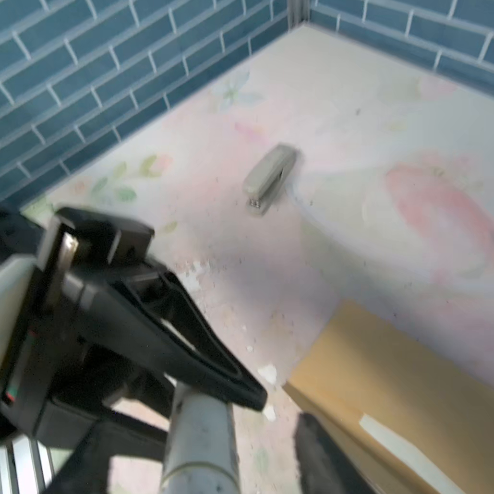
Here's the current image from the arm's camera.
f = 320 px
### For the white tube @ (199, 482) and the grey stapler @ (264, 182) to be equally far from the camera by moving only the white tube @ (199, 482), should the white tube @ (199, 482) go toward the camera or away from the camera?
away from the camera

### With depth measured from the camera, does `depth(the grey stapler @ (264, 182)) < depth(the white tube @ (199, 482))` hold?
no

